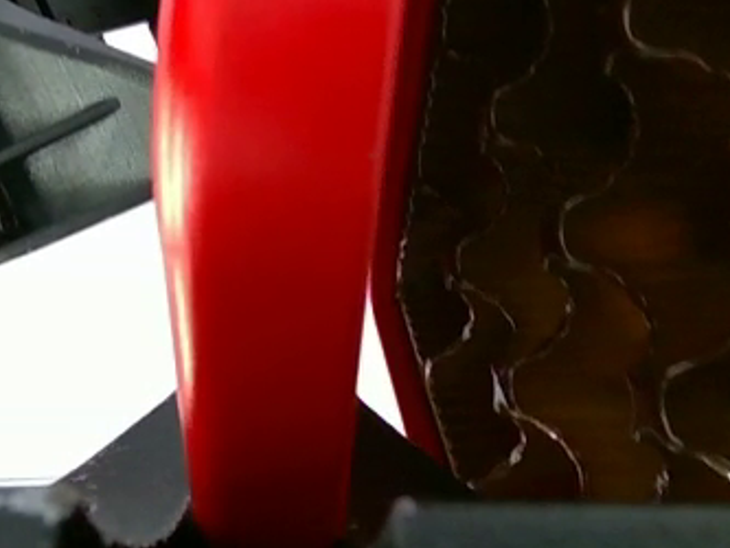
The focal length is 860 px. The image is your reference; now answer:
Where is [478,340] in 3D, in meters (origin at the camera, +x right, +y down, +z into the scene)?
(0.032, 0.019, 0.247)

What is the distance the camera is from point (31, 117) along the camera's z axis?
0.197m

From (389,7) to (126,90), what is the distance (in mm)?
145

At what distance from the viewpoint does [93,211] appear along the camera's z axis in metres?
0.202

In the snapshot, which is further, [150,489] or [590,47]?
[590,47]

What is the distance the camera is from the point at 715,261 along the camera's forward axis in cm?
15.6

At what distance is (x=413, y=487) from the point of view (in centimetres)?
8.4

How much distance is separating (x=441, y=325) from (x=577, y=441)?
84 millimetres

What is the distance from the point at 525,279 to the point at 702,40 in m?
0.093

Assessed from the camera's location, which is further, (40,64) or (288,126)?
(40,64)

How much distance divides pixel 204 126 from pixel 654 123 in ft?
0.385

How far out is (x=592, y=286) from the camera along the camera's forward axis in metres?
0.178

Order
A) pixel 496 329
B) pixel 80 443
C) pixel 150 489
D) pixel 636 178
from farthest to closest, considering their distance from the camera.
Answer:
pixel 80 443 → pixel 496 329 → pixel 636 178 → pixel 150 489

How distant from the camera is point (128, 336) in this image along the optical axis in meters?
0.818

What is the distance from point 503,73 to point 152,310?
635 millimetres

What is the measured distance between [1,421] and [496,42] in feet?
2.552

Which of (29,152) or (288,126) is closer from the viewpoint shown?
(288,126)

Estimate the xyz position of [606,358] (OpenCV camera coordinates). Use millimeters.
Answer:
(50, 17, 186)

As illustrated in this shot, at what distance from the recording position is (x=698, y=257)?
158 mm

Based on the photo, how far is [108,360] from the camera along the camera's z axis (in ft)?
2.729

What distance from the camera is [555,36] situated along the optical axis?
187mm

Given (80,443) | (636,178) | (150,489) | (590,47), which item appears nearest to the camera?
(150,489)

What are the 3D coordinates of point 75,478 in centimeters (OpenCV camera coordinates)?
(-2.8, 2.0, 8.2)
